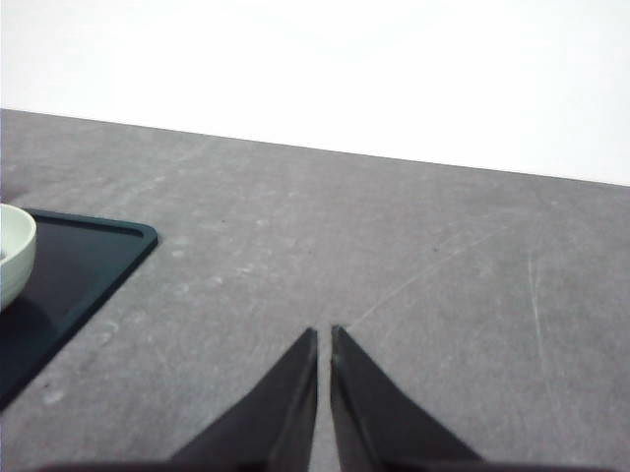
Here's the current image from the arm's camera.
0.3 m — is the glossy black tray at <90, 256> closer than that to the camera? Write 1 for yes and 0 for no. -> 0
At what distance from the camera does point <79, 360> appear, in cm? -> 29
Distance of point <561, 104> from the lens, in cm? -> 66
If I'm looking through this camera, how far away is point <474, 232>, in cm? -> 51
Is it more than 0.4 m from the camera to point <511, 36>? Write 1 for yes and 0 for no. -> 1
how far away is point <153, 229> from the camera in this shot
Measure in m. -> 0.43
